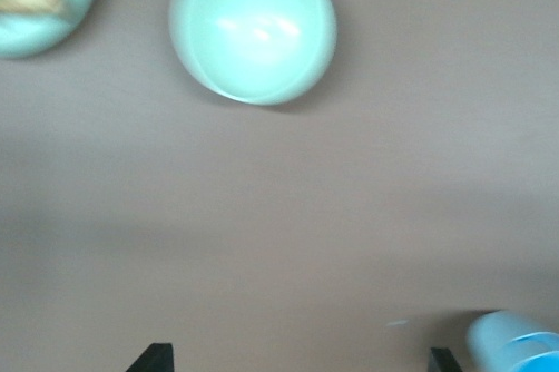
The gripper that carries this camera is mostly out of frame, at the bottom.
Q1. Exercise: find the lateral displacement from the fingertips to the blue cup at (533, 370). Roughly is fine. Tell me briefly.
A1. Looks like 21 centimetres to the right.

Q2. Say the depth of the blue cup at (533, 370). Roughly is fine. Tell me briefly.
A2. Roughly 42 centimetres from the viewpoint.

